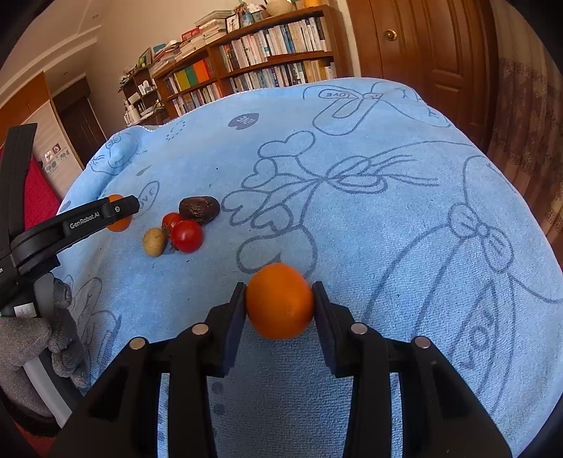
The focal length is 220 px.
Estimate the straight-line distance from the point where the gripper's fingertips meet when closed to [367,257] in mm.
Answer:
62

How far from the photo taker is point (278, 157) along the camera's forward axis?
24.5cm

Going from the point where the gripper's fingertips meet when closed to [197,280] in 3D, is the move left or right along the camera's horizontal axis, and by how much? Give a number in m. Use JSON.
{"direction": "left", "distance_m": 0.065}

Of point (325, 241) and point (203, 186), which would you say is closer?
point (325, 241)

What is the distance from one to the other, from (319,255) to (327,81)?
1.502 feet

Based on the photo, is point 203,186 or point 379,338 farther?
point 203,186

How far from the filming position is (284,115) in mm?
340

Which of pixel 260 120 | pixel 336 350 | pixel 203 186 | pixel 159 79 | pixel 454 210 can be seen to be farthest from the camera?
pixel 159 79

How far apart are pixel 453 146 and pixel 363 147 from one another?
0.429ft

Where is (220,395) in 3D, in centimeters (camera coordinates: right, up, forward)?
(-3.4, -9.5, 9.6)

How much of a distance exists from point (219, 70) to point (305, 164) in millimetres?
1406

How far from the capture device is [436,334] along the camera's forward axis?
9.1 centimetres

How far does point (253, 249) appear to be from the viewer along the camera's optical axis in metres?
0.17

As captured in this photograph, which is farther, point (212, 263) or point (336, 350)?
point (212, 263)

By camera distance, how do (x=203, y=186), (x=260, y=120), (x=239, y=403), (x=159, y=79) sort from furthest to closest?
1. (x=159, y=79)
2. (x=260, y=120)
3. (x=203, y=186)
4. (x=239, y=403)

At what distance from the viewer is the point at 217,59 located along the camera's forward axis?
1.06 m

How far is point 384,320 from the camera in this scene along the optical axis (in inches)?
4.24

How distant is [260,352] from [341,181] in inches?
6.32

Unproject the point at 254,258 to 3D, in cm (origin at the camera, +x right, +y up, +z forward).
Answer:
(-1.9, -1.9, 16.0)

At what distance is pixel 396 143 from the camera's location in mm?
218

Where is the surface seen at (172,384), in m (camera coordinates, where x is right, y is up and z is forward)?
(-0.031, -0.044, 0.046)

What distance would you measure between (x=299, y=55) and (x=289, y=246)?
3.770ft

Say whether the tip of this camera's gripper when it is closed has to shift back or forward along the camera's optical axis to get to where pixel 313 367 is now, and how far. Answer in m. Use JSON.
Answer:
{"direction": "back", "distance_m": 0.029}

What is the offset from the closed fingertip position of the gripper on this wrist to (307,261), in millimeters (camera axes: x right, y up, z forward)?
(18, 16, 19)

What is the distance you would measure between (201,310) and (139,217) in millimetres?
182

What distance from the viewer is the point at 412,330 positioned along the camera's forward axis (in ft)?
0.32

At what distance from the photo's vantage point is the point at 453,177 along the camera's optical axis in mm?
163
